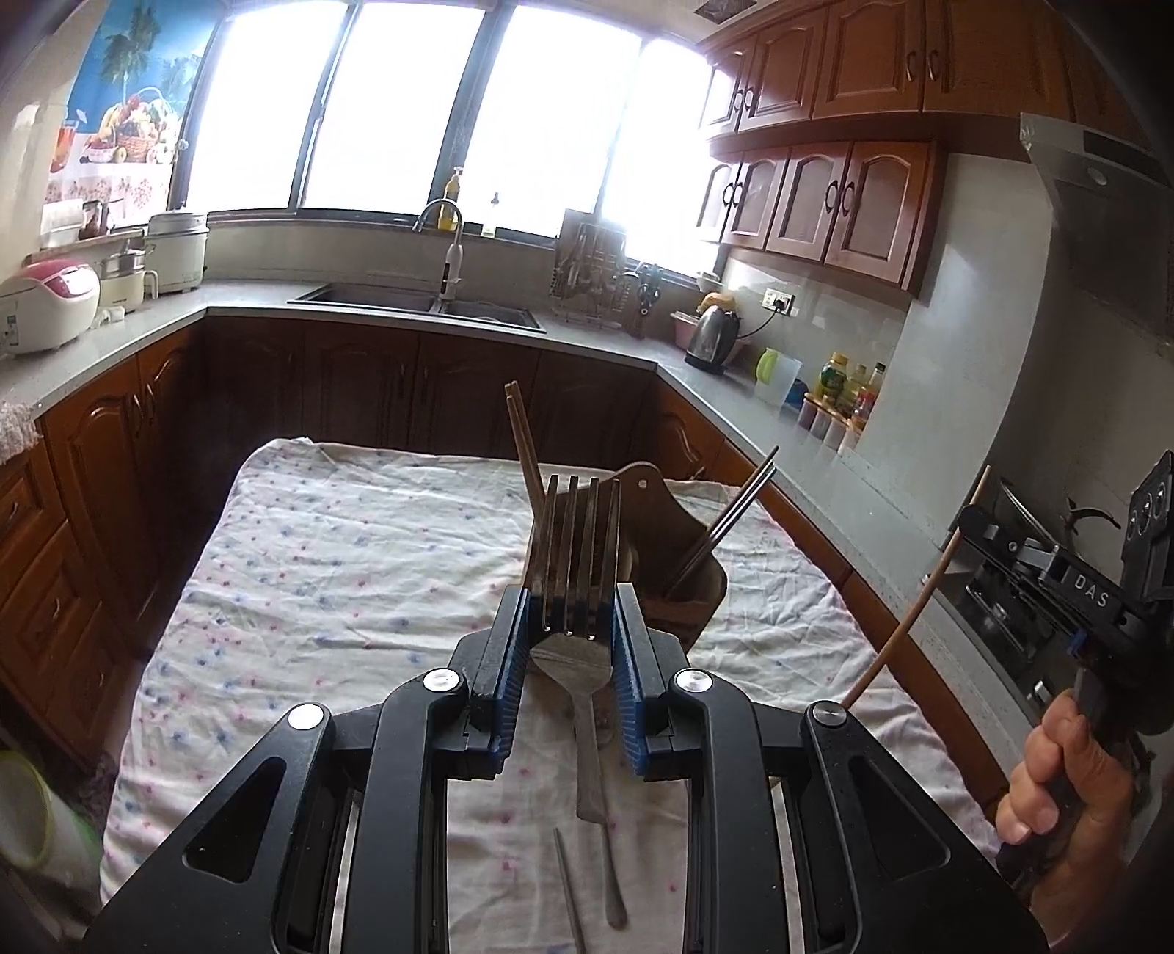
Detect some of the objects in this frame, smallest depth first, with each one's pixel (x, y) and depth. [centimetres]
- brown utensil holder: [656, 530], 35.4 cm
- condiment bottle: [837, 428], 103.6 cm
- condiment bottle: [833, 376], 119.5 cm
- electric kettle: [712, 342], 140.9 cm
- kitchen sink: [400, 300], 143.8 cm
- silver faucet: [450, 278], 147.3 cm

